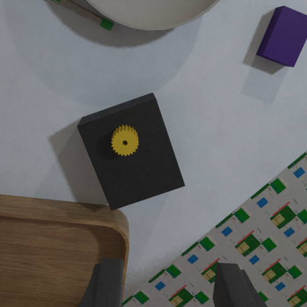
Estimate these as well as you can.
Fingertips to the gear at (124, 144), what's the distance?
298 millimeters
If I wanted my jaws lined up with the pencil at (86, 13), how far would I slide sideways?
Left 71 millimeters
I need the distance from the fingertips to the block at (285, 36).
394 millimeters
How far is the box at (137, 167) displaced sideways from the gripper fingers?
Left 13 millimeters
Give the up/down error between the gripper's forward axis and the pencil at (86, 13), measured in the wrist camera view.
Up 95 millimeters
